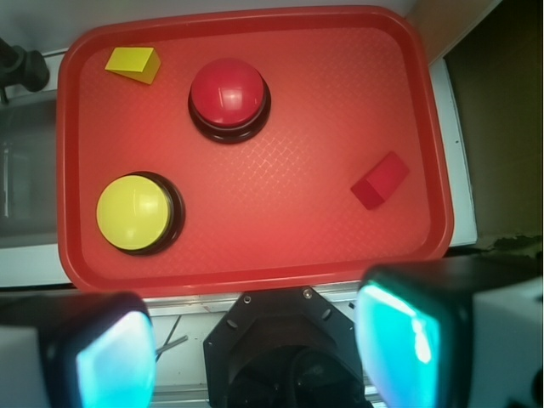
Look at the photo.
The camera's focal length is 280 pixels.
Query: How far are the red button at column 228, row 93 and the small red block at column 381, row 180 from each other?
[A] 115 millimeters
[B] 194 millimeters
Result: B
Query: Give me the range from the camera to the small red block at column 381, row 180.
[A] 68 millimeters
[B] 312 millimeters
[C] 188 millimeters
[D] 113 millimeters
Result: B
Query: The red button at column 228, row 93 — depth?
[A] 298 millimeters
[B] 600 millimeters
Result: A
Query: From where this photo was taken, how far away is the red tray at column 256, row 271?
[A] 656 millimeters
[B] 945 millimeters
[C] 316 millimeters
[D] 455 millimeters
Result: C
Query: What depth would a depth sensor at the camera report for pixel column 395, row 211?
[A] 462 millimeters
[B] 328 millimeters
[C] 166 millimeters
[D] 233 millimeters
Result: B
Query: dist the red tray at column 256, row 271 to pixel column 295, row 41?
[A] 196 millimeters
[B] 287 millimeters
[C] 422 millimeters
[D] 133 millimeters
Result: B
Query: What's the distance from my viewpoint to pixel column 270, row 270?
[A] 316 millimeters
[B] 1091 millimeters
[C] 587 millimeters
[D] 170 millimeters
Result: A
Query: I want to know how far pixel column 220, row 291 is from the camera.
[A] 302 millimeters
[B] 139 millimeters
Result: A
